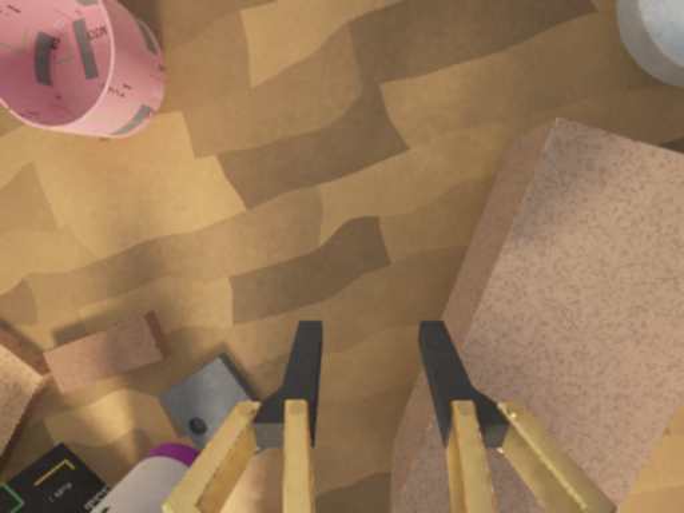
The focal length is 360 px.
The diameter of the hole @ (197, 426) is 1.4 cm.
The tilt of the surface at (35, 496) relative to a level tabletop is 90°.
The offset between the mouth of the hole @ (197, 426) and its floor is 0.6 cm.
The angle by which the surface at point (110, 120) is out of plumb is 3°.
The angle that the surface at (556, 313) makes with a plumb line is 90°.
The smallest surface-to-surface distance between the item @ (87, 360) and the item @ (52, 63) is 11.6 cm.
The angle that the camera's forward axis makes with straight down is 13°.
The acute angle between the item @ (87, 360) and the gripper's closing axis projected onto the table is 21°.
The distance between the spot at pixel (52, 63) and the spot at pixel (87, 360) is 19.8 cm.
